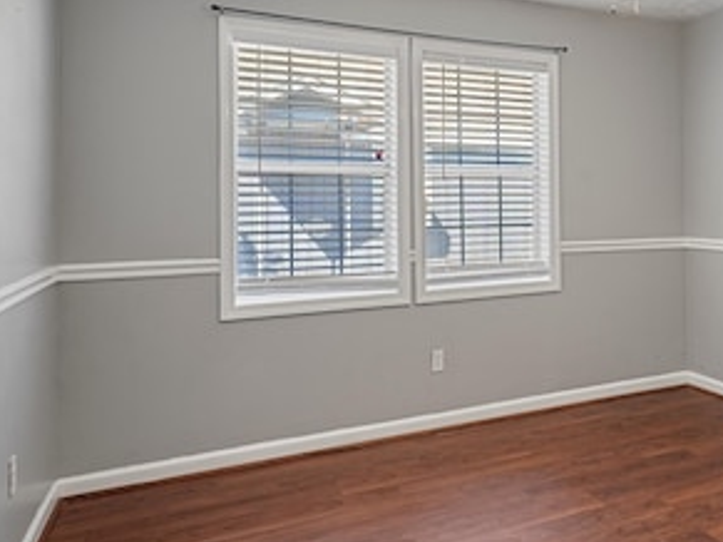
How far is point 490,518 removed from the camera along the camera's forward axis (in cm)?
267

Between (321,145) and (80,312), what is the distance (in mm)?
1292

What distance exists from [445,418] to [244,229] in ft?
4.79

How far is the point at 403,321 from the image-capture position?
12.0 ft

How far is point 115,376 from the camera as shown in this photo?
130 inches

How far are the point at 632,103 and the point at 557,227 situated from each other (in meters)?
0.99

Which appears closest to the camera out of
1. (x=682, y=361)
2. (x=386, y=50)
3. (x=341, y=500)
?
(x=341, y=500)

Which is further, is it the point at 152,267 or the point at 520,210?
the point at 520,210

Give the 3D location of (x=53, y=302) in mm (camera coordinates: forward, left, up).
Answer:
(3157, 1203, -103)

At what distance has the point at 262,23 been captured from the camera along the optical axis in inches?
132

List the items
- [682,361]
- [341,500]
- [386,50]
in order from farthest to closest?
[682,361] > [386,50] > [341,500]

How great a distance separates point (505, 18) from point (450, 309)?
1.71 metres

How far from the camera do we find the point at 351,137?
11.7 feet

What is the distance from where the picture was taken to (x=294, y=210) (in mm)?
3547

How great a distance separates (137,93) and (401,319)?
5.41 ft

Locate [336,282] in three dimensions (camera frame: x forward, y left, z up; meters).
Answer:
(3.62, 0.09, -0.04)

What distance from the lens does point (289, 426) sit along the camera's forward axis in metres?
3.52

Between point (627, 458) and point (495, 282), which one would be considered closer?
point (627, 458)

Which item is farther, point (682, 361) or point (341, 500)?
point (682, 361)

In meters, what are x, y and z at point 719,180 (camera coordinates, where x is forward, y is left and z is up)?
(3.78, -2.27, 0.57)

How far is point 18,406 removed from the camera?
2577 millimetres

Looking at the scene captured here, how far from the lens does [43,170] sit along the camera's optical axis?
2.90 metres

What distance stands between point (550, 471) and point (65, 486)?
2.08 meters
